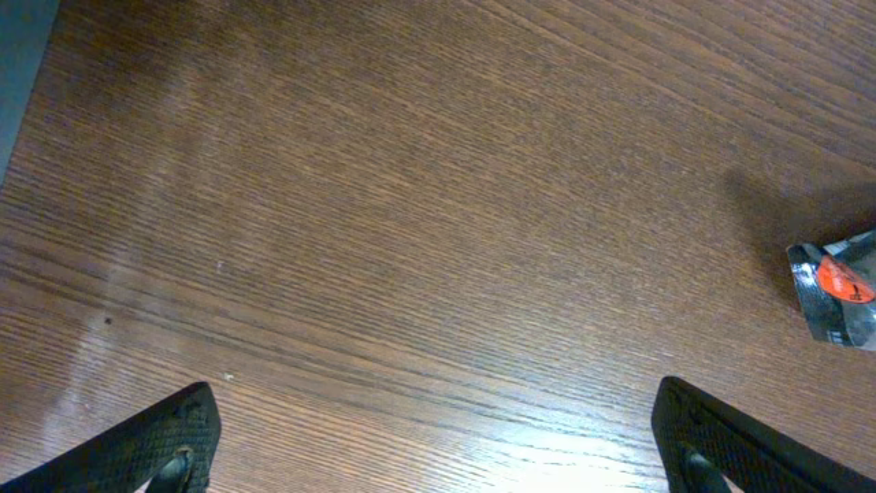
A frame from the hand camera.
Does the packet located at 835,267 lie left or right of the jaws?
right
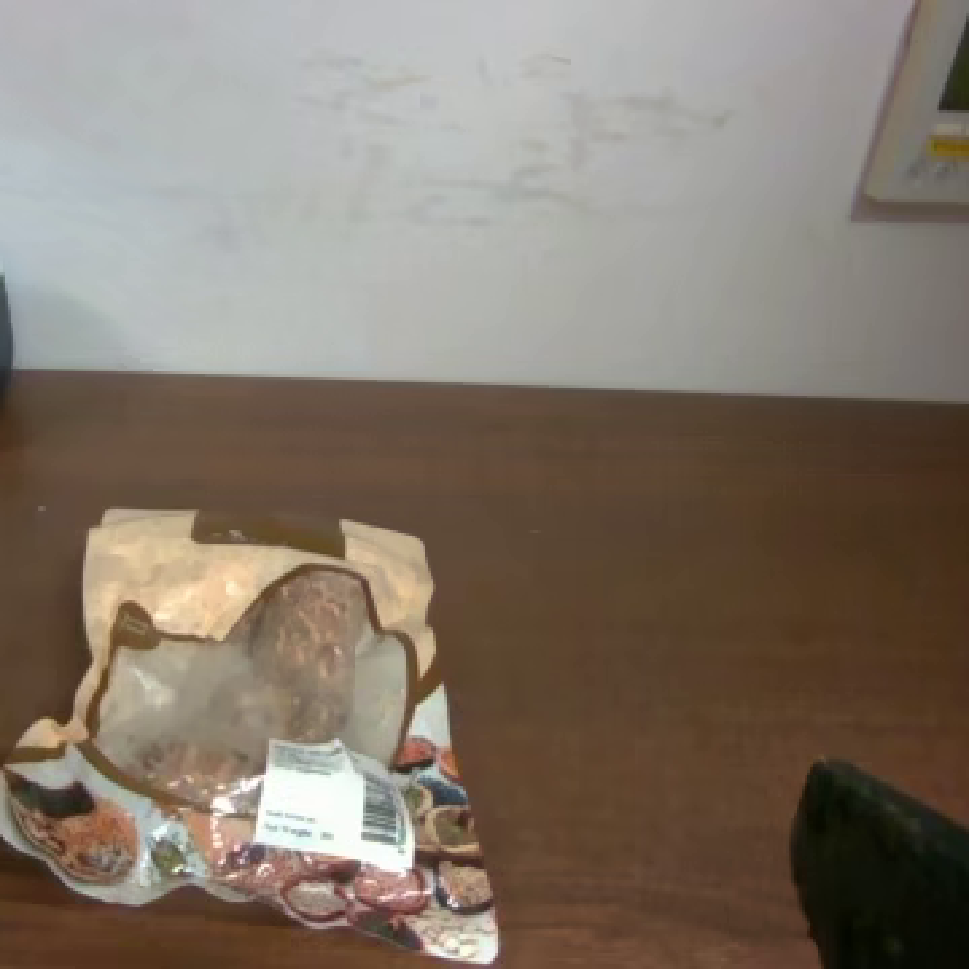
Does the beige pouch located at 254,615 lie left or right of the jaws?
left
